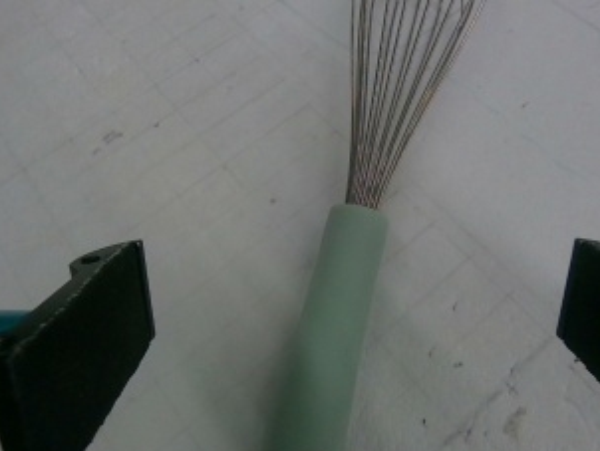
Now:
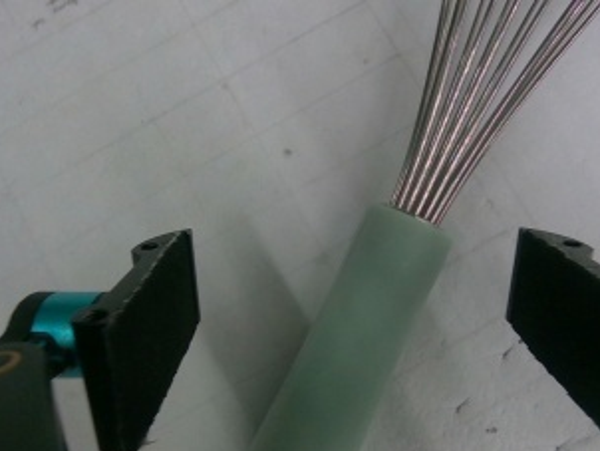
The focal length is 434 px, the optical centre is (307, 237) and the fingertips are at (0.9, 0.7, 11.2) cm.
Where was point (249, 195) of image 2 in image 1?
[250, 233]
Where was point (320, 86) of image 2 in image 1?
[288, 157]
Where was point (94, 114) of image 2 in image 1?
[138, 199]
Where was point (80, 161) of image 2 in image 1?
[130, 230]
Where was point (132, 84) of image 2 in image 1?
[162, 177]
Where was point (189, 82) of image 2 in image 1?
[201, 169]
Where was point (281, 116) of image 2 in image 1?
[264, 179]
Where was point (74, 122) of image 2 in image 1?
[124, 206]
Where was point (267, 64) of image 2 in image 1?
[251, 150]
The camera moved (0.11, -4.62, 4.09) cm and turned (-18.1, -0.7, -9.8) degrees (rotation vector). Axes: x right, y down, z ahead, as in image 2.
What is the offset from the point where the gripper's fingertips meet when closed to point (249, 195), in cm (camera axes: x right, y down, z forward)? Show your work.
Match in image 1: (250, 233)
Lens distortion: small
Without the rotation = (250, 233) rotated by (18.1, 0.7, 9.8) degrees = (266, 81)
Disparity in y = 81 - 195 = -114 px
Pixels from centre = 81 - 237 = -156 px
Depth = (focal length * move down - pixels from centre * move ahead) / disparity = (434 * (-4.62) - (-156) * 4.09) / (-114) = (-2005.08 - (-638.04)) / (-114) = -1367.04 / (-114) = 12.0 cm
Right of the camera = (x - centre x) * depth / focal length = (249 - 307) * 12.0 / 434 = -1.6 cm
Down from the camera = (y - centre y) * depth / focal length = (195 - 237) * 12.0 / 434 = -1.2 cm
From the fingertips = (right, down, depth) - fingertips = (-1.6, -1.2, 12.0) - (0.9, 0.7, 11.2) = (-2.5, -1.9, 0.8) cm
Would closing now pinch that exact spot? maybe
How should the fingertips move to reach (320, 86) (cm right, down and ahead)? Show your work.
Match in image 1: (288, 157)
Lens distortion: small
Without the rotation = (288, 157) rotated by (18.1, 0.7, 9.8) degrees = (320, 0)
Disparity in y = 0 - 86 = -86 px
Pixels from centre = 0 - 237 = -237 px
Depth = (focal length * move down - pixels from centre * move ahead) / disparity = (434 * (-4.62) - (-237) * 4.09) / (-86) = (-2005.08 - (-969.33)) / (-86) = -1035.75 / (-86) = 12.0 cm
Right of the camera = (x - centre x) * depth / focal length = (320 - 307) * 12.0 / 434 = 0.4 cm
Down from the camera = (y - centre y) * depth / focal length = (86 - 237) * 12.0 / 434 = -4.2 cm
From the fingertips = (right, down, depth) - fingertips = (0.4, -4.2, 12.0) - (0.9, 0.7, 11.2) = (-0.5, -4.9, 0.8) cm
Would closing now pinch that exact spot? no
